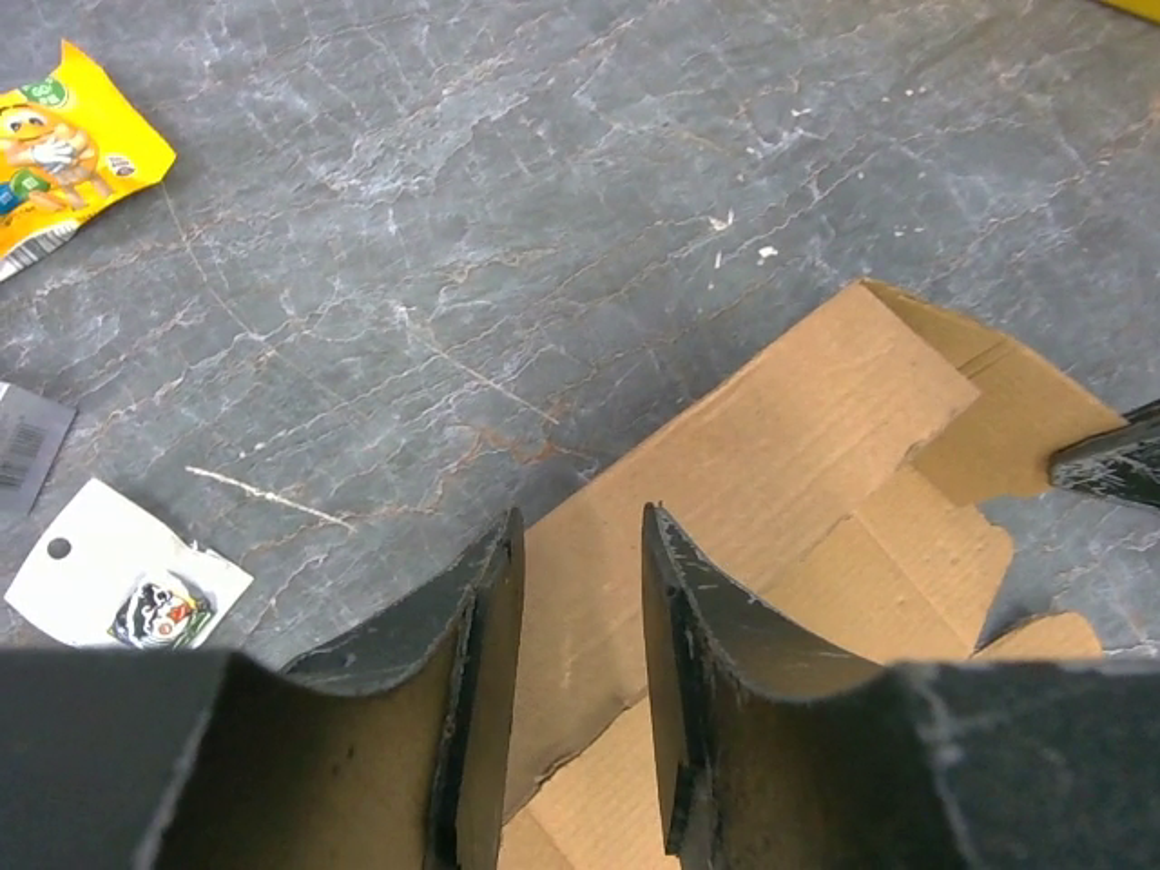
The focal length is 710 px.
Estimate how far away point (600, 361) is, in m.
0.30
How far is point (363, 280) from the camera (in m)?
0.29
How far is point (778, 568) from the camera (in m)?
0.18
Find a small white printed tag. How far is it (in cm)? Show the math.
Position in the image: (111, 579)
Opposite edges: (41, 537), (204, 639)
Apparent size = sqrt((204 - 41)**2 + (639 - 537)**2) = 192 px
Physical size ~ 6.6 cm
Depth = focal length * physical size / apparent size = 710 * 6.6 / 192 = 24.4 cm
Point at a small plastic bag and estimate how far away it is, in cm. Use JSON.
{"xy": [78, 149], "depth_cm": 26.8}
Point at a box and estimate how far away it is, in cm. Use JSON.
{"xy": [843, 457], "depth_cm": 19.2}
